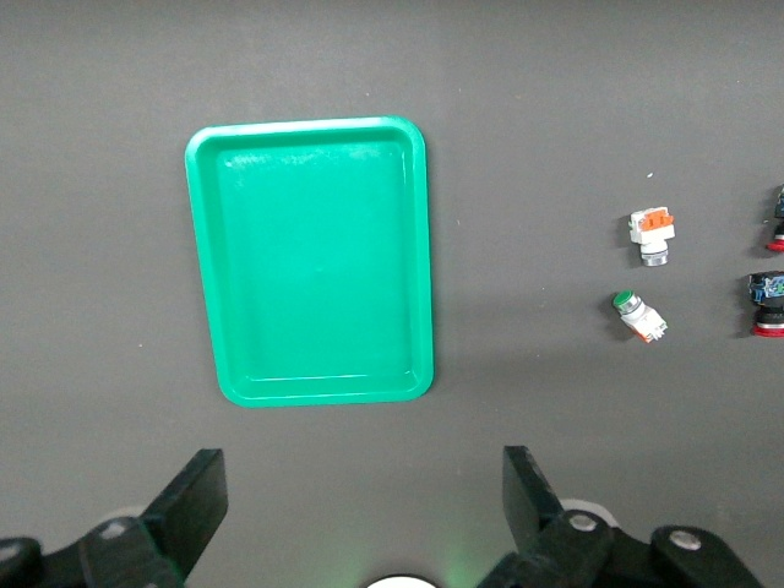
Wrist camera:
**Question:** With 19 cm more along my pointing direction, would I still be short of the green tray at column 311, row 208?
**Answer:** yes

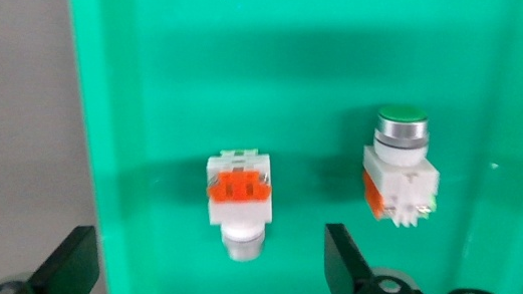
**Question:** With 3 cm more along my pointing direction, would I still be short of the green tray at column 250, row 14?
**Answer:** yes

